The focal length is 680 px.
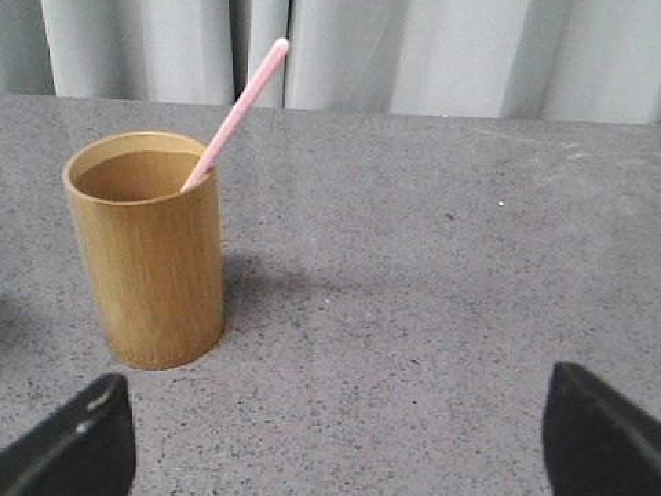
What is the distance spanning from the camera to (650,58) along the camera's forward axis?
0.703 m

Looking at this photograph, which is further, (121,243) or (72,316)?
(72,316)

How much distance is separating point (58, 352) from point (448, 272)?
281 millimetres

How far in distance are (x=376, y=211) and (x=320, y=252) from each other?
0.078 m

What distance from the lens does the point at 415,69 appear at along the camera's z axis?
0.729 meters

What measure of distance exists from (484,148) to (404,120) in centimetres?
9.2

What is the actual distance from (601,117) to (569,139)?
85 millimetres

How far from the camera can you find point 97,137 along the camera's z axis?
0.656 m

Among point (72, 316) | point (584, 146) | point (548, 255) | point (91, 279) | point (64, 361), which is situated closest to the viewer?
point (91, 279)

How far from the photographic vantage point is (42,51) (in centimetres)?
72.6

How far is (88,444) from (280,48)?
10.40 inches

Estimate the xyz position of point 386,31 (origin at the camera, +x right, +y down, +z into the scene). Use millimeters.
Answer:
(58, -227, 706)

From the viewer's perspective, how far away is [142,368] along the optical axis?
1.416 feet

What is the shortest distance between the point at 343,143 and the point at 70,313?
0.314 m

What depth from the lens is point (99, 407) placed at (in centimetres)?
9.9

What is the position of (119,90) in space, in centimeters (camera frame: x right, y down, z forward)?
(-23.3, -17.4, 75.1)

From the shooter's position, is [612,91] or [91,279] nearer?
[91,279]

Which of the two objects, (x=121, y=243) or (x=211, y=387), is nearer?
(x=121, y=243)

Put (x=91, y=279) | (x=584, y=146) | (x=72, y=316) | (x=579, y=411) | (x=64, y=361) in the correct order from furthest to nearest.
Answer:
(x=584, y=146) → (x=72, y=316) → (x=64, y=361) → (x=91, y=279) → (x=579, y=411)

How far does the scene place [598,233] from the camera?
56.9 centimetres

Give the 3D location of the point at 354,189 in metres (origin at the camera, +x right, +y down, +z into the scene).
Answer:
(0.022, -0.053, 0.609)

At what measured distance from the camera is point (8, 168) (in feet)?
1.990

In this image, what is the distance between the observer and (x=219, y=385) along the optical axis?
42.3 centimetres
